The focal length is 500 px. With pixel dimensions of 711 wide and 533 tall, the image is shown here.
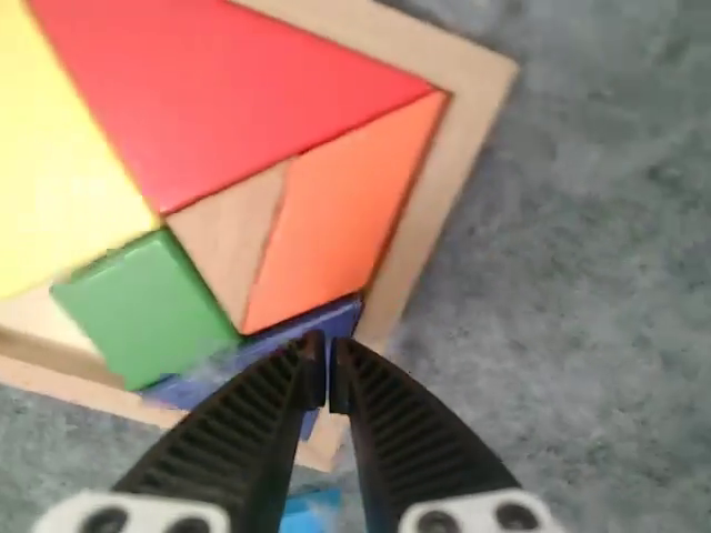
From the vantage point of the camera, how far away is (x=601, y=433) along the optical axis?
154 mm

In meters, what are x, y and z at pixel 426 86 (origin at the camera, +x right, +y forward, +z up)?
(0.016, 0.108, 0.037)

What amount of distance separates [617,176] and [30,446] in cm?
19.1

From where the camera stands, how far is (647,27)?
110mm

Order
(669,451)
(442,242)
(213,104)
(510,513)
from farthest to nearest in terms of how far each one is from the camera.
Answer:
(669,451)
(442,242)
(213,104)
(510,513)

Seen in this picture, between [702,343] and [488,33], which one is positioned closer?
[488,33]

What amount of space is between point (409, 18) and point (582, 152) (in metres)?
0.053

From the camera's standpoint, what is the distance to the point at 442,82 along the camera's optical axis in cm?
10.8

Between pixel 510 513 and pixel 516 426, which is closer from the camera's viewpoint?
pixel 510 513

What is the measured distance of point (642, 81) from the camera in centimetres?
11.5

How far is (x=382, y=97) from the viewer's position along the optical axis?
0.108m

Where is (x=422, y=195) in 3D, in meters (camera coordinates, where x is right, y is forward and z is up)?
(0.017, 0.118, 0.015)

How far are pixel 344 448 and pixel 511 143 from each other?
0.103 meters

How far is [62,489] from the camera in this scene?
0.558ft

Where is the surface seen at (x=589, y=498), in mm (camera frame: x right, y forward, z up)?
(78, 164, -77)

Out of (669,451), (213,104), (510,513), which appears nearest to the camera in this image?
(510,513)

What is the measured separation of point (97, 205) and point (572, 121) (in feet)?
0.370

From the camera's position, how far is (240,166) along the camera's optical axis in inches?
4.48

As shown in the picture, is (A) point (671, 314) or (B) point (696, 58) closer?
(B) point (696, 58)

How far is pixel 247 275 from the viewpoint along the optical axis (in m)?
0.126

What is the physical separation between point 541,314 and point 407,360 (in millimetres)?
39

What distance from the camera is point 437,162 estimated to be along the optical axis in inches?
4.51
